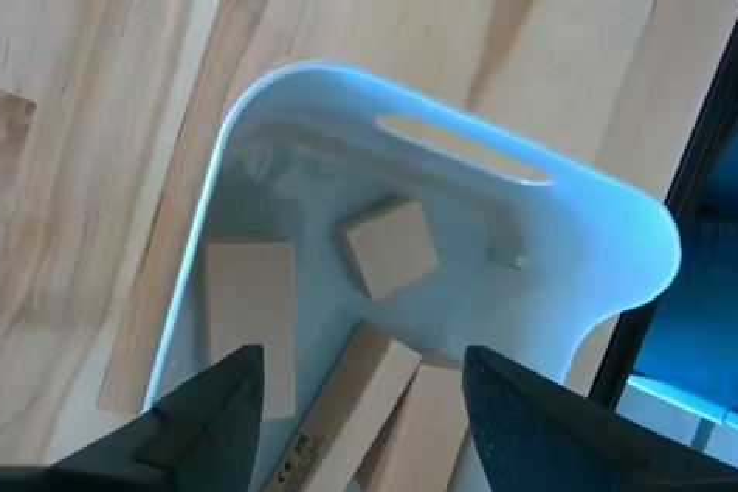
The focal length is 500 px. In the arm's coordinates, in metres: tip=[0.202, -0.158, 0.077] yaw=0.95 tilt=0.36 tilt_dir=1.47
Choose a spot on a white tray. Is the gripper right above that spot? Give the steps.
White tray: pixel (617, 233)
Going straight down, the gripper lands at: (292, 305)
Error right in the image ≈ 0.091 m
Error up in the image ≈ 0.027 m
Image right, in the arm's axes = (cos(yaw), sin(yaw)) = (cos(0.95), sin(0.95)) = (0.582, 0.813)
Image up, in the arm's axes = (-sin(yaw), cos(yaw)) = (-0.813, 0.582)
Move = error right × image right + error up × image up = 0.091 × (0.582, 0.813) + 0.027 × (-0.813, 0.582) = (0.031, 0.090) m
New position = tip + move = (0.202, -0.158) + (0.031, 0.090) = (0.233, -0.068) m
Length of the move = √(0.031² + 0.090²) = 0.095 m
Lined up (within 0.02 m)? 0.095 ≥ 0.02, so no
